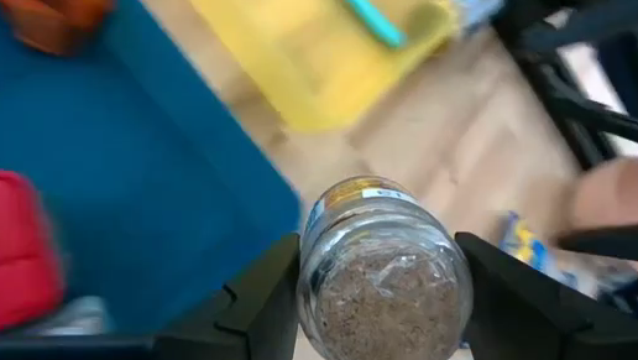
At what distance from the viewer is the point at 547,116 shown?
529 millimetres

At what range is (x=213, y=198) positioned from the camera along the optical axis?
30.4 centimetres

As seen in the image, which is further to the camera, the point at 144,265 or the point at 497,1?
the point at 497,1

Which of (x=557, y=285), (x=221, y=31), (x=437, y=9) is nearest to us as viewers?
(x=557, y=285)

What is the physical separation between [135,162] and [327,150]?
0.15 m

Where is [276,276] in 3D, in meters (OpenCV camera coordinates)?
(-0.008, 0.019, 0.079)

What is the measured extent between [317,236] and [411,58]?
1.009 feet

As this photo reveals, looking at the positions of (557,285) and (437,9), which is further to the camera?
(437,9)

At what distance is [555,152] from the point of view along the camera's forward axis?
1.729 ft

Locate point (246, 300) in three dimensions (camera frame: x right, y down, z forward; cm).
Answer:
(-1.2, 2.1, 7.0)

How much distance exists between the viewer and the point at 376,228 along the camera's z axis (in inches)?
3.37

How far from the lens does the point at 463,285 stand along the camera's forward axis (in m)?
0.08

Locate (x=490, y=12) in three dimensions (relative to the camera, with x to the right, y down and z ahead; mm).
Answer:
(183, -179, 416)

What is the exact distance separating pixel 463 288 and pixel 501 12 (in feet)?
1.66

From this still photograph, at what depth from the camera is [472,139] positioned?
0.45 m

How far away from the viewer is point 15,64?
0.26m

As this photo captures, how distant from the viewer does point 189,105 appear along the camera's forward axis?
27.3 cm

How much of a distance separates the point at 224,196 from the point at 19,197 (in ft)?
0.46

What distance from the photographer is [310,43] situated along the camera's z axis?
36.6 cm

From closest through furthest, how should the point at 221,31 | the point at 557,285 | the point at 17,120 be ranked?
the point at 557,285 < the point at 17,120 < the point at 221,31

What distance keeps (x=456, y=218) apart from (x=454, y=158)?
0.214ft

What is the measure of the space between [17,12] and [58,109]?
0.190 ft

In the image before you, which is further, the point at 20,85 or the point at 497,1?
the point at 497,1
